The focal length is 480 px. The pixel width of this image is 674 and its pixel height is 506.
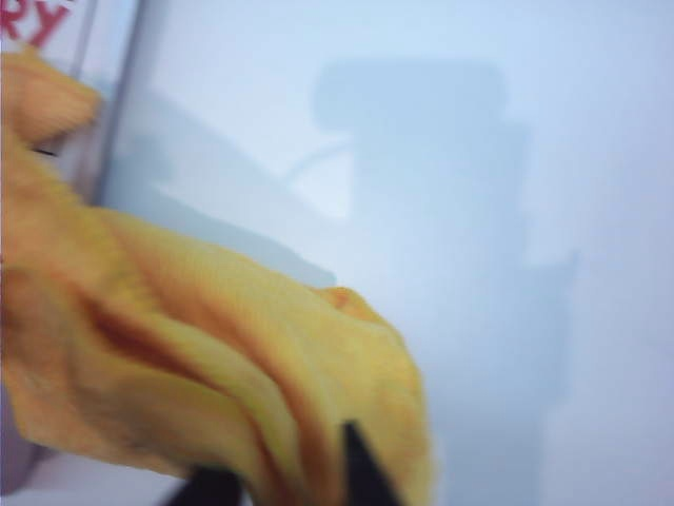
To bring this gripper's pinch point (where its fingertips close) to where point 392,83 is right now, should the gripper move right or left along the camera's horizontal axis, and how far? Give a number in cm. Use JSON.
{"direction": "right", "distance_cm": 3.1}

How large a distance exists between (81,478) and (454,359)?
0.621 feet

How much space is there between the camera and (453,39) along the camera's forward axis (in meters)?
0.219

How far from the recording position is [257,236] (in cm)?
21.6

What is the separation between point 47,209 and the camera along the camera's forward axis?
129 mm

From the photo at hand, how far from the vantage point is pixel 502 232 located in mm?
249

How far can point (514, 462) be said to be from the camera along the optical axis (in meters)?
0.286

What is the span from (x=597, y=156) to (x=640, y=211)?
4.5 centimetres

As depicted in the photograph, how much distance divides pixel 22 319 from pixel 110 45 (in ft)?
0.336

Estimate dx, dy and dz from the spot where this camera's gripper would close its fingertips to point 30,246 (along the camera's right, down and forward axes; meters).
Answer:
(-0.072, -0.039, 0.029)

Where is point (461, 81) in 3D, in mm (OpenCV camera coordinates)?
(56, -79, 225)

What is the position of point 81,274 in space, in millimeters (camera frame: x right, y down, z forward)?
(-66, 6, 121)

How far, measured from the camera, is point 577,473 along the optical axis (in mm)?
303

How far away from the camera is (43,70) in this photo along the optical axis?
162 millimetres

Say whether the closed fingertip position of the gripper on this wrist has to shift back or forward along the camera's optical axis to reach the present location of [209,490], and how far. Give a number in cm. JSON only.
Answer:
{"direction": "back", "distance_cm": 1.9}

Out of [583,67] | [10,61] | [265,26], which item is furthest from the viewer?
[583,67]

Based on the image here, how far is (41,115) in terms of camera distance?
6.40 inches

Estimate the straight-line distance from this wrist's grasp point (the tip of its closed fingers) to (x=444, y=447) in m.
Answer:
0.200

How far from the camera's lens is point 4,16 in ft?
0.519

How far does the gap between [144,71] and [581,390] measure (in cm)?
28.7

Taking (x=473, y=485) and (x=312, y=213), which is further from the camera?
(x=473, y=485)

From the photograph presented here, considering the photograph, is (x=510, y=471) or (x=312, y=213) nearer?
(x=312, y=213)

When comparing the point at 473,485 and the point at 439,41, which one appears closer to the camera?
the point at 439,41

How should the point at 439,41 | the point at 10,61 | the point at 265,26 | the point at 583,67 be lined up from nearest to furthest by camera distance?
1. the point at 10,61
2. the point at 265,26
3. the point at 439,41
4. the point at 583,67

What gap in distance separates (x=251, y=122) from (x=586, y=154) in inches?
6.81

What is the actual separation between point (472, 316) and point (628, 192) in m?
0.111

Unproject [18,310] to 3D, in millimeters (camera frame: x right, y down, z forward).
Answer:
(-80, 14, 118)
